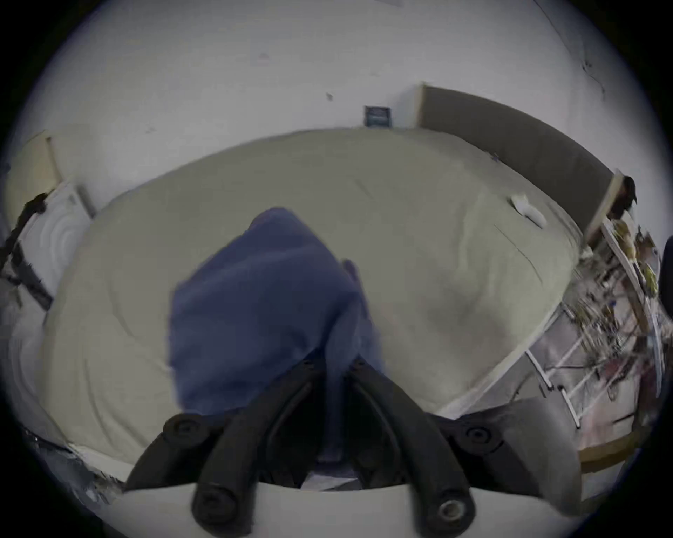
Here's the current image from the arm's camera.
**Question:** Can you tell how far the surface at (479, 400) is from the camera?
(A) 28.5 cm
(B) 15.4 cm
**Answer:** (B)

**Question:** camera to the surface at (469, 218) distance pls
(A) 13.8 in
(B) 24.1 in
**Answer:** (A)

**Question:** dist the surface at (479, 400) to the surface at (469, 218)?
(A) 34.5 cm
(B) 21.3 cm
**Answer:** (A)

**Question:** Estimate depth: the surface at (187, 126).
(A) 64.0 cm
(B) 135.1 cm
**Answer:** (A)

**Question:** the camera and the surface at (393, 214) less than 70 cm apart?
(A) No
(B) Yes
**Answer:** (B)

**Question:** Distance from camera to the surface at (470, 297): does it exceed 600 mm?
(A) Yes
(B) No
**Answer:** (B)

